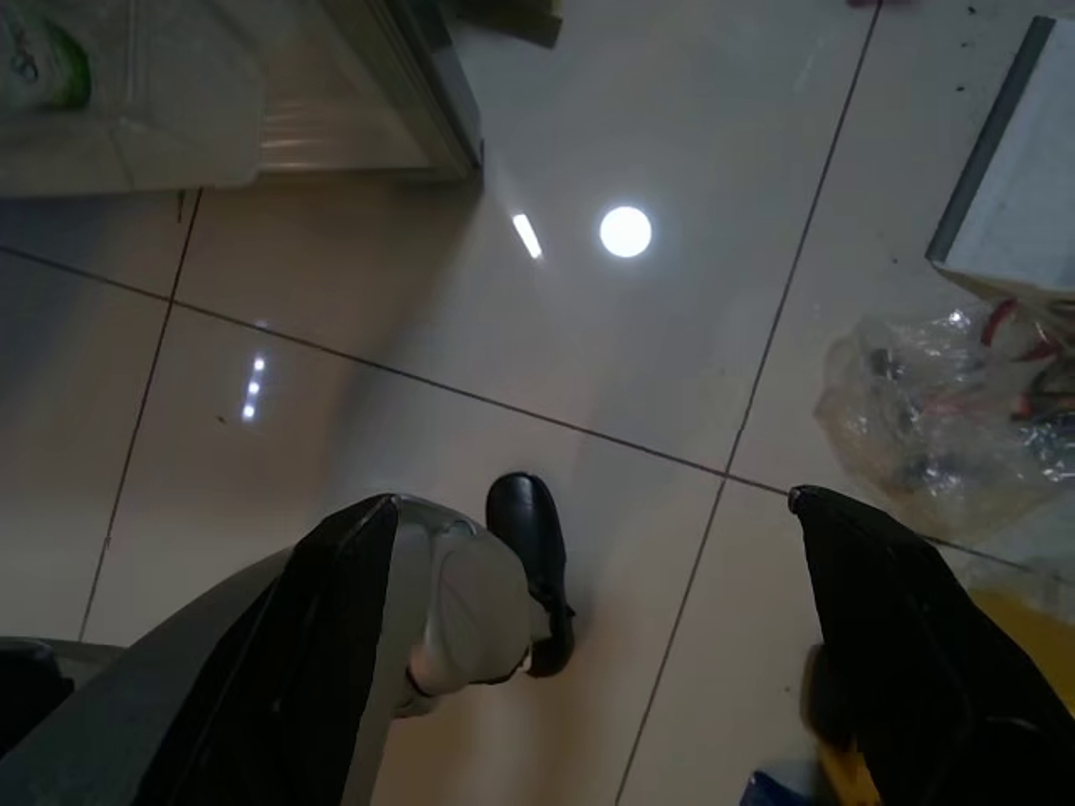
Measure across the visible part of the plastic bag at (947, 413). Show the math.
True span ≈ 19.8 cm
Opposite edges: (936, 319), (962, 541)
Span in pixels = √((962 − 936)² + (541 − 319)²) = 224 px
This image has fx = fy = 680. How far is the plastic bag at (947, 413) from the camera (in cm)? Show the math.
Distance = focal length × true span / span in pixels = 680 × 19.8 / 224 = 60.1 cm
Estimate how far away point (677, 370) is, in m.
0.63
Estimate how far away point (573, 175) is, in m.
0.63
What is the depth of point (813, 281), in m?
0.61
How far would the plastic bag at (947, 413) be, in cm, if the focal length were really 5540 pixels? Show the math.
Distance = focal length × true span / span in pixels = 5540 × 19.8 / 224 = 489.7 cm
